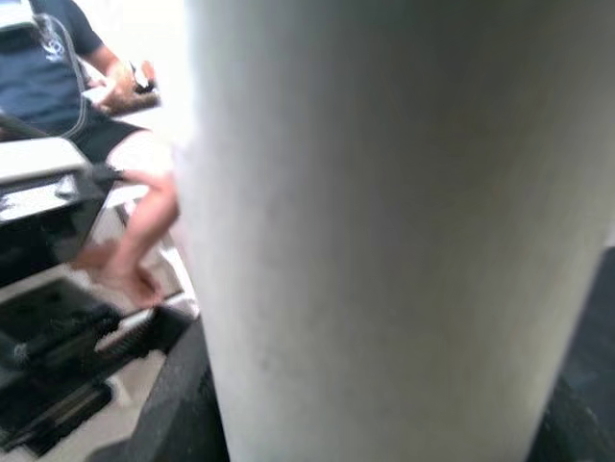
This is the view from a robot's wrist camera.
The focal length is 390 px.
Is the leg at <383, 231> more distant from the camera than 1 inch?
yes
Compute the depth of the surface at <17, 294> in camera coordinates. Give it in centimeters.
14.2 centimeters
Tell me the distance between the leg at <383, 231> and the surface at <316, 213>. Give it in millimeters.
8 millimeters
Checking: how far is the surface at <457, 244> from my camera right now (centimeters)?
4.4 centimeters
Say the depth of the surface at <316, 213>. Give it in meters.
0.044 meters
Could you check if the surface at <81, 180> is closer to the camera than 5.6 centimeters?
no
